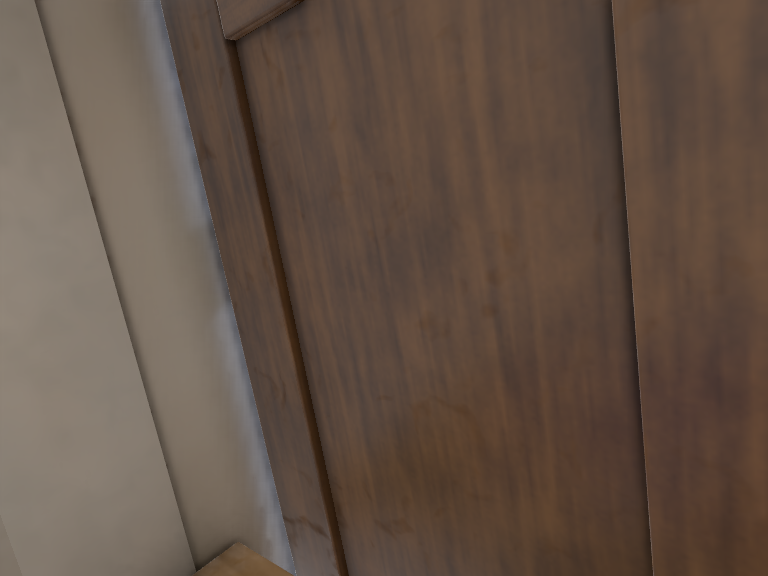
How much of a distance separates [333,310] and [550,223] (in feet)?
0.558

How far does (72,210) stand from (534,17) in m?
0.306

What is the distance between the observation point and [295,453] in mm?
415

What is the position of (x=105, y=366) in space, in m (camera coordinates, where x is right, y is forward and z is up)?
(-0.196, 0.348, -0.055)

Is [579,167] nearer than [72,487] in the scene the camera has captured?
Yes

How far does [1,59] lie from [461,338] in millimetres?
328

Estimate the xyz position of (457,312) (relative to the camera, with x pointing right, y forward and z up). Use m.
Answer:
(0.042, 0.281, -0.014)

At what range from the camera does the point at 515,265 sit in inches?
9.85

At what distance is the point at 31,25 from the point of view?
315 mm

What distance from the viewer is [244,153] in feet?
1.161

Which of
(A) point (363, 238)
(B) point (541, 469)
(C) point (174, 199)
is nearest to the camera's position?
(B) point (541, 469)

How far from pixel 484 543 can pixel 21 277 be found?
338mm

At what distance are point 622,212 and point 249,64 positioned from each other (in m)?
0.263

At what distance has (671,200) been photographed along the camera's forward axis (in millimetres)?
191

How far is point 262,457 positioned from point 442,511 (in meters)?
0.197

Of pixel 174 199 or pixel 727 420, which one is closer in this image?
pixel 727 420

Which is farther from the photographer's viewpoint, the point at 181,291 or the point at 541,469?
the point at 181,291

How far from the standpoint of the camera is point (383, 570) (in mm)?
393

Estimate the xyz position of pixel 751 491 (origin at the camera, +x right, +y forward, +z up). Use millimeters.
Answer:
(148, 199, -82)

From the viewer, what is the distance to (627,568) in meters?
0.254

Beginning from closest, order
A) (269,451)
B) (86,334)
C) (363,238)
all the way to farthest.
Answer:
(363,238)
(86,334)
(269,451)

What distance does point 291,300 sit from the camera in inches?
14.89

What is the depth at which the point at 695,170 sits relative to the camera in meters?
0.183
